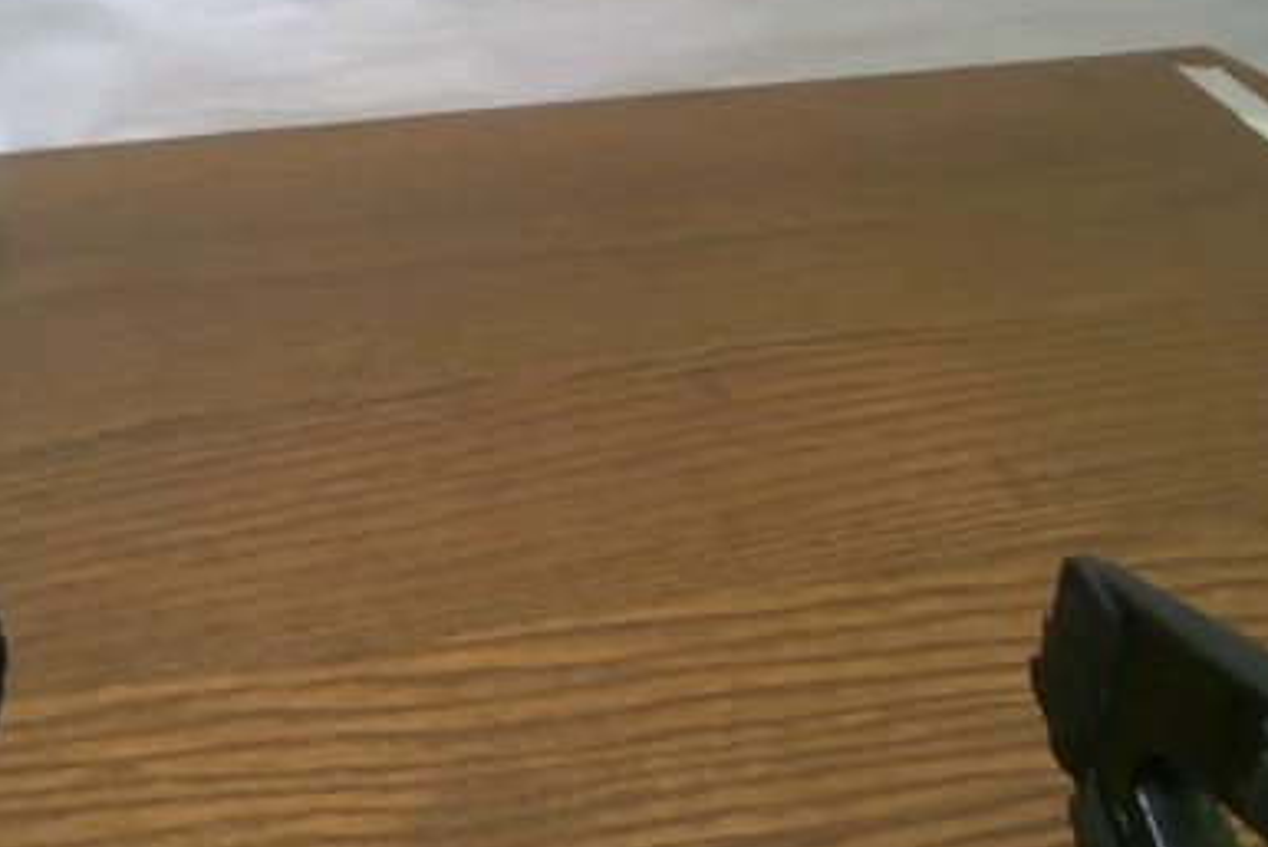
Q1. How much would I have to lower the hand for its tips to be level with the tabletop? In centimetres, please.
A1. To bring its tips level with the tabletop, the hand must descend 17.5 centimetres.

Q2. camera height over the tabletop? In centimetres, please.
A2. The camera is 25.2 centimetres above the tabletop.

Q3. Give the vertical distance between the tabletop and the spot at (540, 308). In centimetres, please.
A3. The spot at (540, 308) is 0.0 centimetres above the tabletop.

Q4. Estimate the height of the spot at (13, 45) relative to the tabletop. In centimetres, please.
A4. Relative to the tabletop, the height of the spot at (13, 45) is 6.1 centimetres.

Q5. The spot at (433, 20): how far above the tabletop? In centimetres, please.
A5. Relative to the tabletop, the height of the spot at (433, 20) is 5.6 centimetres.

